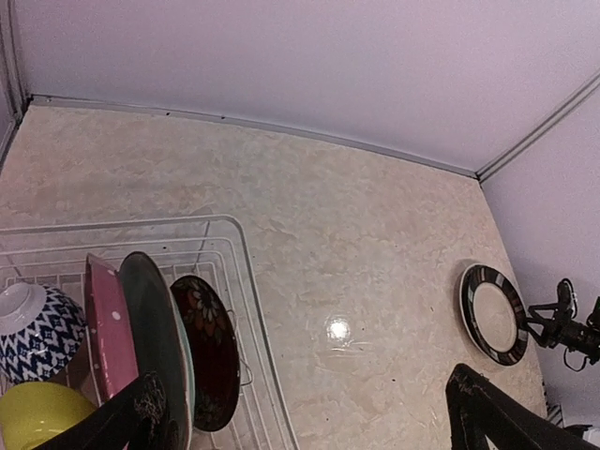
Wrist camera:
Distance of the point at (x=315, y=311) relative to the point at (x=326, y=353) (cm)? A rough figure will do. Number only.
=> 6
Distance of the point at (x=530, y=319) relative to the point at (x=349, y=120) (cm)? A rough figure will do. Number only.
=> 60
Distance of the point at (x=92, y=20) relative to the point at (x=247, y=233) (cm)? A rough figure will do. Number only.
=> 41
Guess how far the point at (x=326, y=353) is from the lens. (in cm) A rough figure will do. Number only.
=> 44
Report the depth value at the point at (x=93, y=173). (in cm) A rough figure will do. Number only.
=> 42
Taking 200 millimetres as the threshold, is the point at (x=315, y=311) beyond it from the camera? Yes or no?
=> yes
